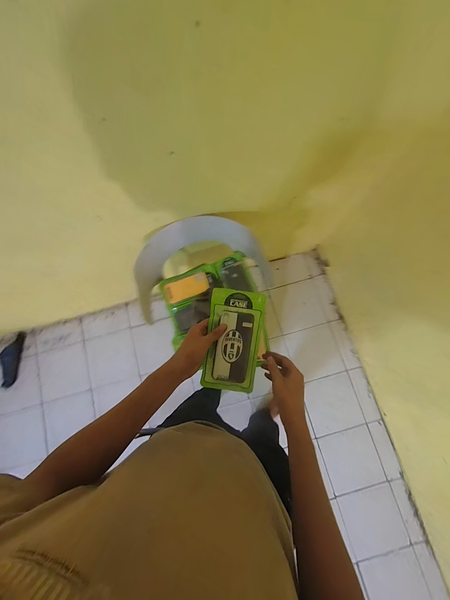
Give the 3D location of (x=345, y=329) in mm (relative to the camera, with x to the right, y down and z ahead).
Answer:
(707, 171, 1367)

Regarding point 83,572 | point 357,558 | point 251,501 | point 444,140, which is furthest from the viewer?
point 357,558

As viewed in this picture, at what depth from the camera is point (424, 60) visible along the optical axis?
26.36 inches

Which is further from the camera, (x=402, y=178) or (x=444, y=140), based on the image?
(x=402, y=178)

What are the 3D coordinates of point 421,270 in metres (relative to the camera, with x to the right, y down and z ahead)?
(0.721, -0.107, 0.851)

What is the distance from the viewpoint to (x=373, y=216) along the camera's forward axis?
0.976m

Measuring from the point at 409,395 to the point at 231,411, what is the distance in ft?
2.846

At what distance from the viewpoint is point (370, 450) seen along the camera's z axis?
1.263 m

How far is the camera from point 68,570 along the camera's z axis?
0.175 meters

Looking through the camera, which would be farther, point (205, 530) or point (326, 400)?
point (326, 400)

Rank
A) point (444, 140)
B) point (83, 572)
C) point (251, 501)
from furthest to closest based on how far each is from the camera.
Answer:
point (444, 140)
point (251, 501)
point (83, 572)

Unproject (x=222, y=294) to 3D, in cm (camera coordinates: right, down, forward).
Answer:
(-0.6, -1.1, 48.6)

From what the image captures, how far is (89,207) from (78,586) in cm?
121.0

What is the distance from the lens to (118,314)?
56.41 inches

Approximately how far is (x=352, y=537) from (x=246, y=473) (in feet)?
4.508

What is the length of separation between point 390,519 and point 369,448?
13.25 inches

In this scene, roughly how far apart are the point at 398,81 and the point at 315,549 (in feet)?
3.841

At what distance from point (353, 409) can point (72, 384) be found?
1618mm

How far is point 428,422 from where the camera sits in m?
0.996

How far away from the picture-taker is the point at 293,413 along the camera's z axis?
41.7cm

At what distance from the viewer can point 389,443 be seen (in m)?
1.255

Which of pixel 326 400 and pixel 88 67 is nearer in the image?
pixel 88 67

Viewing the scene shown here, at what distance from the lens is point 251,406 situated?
1317 millimetres
